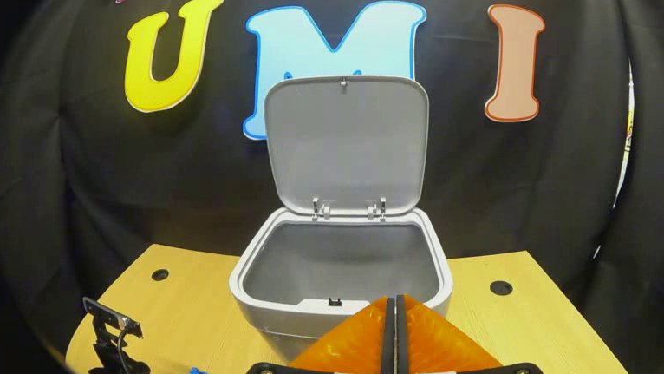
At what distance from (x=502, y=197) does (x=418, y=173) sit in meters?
0.320

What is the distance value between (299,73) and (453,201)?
1.250 ft

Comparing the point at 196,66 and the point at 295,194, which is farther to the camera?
the point at 196,66

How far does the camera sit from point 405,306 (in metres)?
0.121

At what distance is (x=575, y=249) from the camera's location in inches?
19.39

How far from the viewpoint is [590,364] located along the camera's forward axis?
205 millimetres

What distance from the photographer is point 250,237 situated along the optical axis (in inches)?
23.14

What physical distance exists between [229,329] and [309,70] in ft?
1.649

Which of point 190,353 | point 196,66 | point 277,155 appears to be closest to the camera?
point 277,155

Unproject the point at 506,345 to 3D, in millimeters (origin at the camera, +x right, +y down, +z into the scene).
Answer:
(256, 280, 313)

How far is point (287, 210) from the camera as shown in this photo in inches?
12.94

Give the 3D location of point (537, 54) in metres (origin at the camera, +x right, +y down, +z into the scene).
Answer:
(0.353, -0.286, 0.367)

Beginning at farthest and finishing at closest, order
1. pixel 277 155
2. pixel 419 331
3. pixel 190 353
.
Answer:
1. pixel 190 353
2. pixel 277 155
3. pixel 419 331

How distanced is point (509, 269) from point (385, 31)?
57.2cm

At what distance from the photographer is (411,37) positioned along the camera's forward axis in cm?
38.4

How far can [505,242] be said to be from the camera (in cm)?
53.2

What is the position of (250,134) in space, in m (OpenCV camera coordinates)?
(-0.144, -0.105, 0.479)

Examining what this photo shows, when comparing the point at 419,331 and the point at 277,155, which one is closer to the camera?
the point at 419,331

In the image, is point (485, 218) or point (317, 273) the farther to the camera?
point (485, 218)

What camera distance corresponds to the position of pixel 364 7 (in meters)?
0.379

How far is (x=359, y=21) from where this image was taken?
38.5 centimetres

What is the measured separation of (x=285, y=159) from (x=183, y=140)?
335 mm

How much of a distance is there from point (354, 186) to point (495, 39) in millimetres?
383
